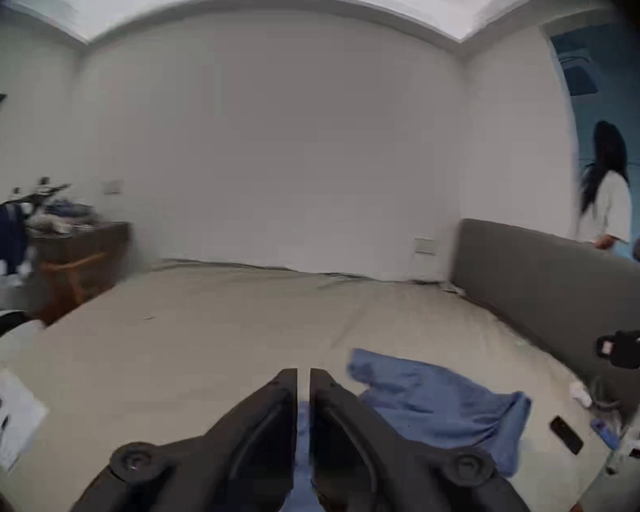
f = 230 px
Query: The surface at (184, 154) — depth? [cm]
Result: The surface at (184, 154) has a depth from the camera of 115.2 cm.
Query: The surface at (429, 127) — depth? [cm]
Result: The surface at (429, 127) has a depth from the camera of 126.8 cm.
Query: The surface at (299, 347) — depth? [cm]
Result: The surface at (299, 347) has a depth from the camera of 63.2 cm.
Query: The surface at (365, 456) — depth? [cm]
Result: The surface at (365, 456) has a depth from the camera of 4.8 cm.
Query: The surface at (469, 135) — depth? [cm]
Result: The surface at (469, 135) has a depth from the camera of 129.5 cm.
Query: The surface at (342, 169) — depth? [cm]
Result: The surface at (342, 169) has a depth from the camera of 129.0 cm.
